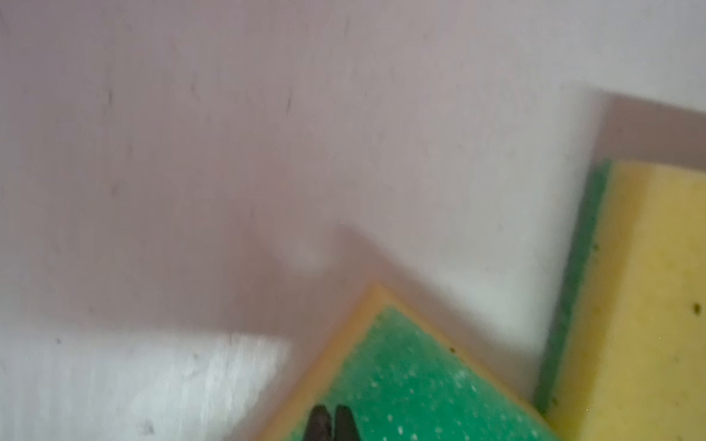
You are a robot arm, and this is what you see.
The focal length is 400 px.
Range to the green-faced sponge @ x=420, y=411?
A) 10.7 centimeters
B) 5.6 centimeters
A)
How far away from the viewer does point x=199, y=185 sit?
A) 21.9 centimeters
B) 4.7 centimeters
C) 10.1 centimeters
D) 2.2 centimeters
C)
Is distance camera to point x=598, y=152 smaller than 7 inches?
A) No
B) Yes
B)
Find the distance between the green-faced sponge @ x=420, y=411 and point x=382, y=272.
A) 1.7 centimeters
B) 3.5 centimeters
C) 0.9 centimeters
B)
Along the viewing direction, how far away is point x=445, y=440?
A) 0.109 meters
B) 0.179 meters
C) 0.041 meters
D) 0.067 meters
A)
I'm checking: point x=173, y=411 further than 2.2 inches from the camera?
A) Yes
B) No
A)
